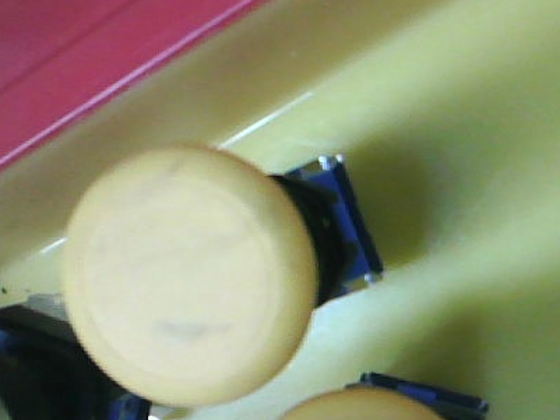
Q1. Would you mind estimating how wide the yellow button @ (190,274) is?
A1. ~40 millimeters

